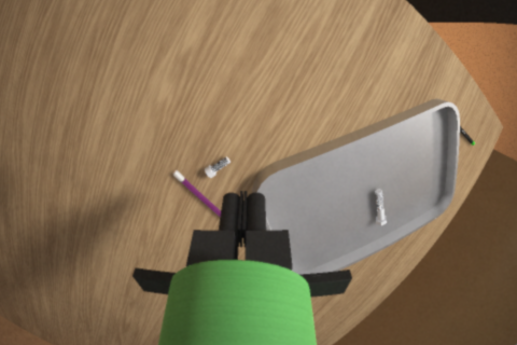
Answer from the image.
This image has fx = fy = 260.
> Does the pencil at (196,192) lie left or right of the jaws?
Left
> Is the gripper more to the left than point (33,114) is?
Nope
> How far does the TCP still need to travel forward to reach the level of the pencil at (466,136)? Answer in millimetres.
About 158mm
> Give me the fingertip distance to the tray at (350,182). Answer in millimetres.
About 194mm
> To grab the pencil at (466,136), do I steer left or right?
Right
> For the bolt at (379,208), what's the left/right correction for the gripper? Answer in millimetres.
Right by 177mm
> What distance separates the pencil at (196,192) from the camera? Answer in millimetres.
About 275mm
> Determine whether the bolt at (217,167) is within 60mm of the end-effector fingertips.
Nope
